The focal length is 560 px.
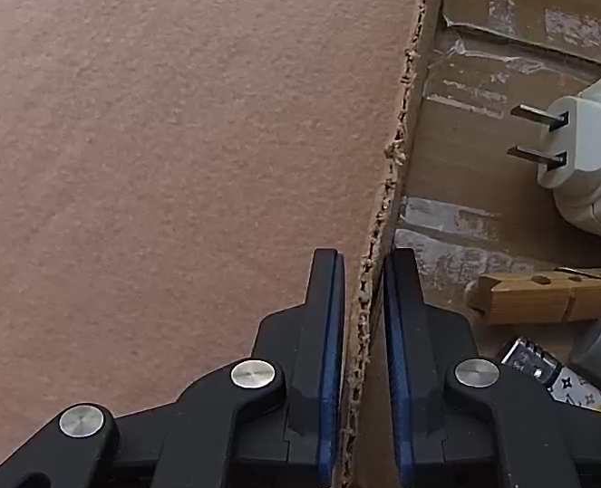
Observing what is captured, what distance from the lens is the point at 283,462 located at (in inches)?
2.80

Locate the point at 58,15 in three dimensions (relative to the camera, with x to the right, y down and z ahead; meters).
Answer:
(-0.099, -0.085, 0.194)

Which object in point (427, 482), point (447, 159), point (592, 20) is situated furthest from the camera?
point (592, 20)

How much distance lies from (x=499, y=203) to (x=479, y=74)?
0.162 feet

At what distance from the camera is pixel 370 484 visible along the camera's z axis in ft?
0.461

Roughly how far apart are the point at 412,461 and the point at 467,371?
1.7 centimetres

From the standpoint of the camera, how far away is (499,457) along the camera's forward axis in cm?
6.4

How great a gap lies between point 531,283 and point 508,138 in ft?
0.186

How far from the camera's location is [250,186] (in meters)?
0.174

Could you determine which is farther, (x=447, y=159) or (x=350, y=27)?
(x=350, y=27)

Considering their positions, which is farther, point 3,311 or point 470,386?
point 3,311

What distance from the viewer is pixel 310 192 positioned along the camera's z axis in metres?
0.174

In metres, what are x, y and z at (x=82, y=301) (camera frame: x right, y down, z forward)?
(-0.066, 0.020, 0.161)

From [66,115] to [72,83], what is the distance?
1.3 centimetres

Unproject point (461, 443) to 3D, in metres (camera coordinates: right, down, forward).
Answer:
(0.021, 0.028, 0.071)

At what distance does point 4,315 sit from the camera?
0.158 metres

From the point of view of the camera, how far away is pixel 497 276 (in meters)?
0.147

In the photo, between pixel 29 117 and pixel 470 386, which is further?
pixel 29 117

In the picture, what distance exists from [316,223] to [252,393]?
98 mm

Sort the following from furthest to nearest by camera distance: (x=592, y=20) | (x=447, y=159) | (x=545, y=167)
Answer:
(x=592, y=20), (x=447, y=159), (x=545, y=167)

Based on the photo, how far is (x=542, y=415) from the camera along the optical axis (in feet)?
0.225

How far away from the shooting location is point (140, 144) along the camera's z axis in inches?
6.98
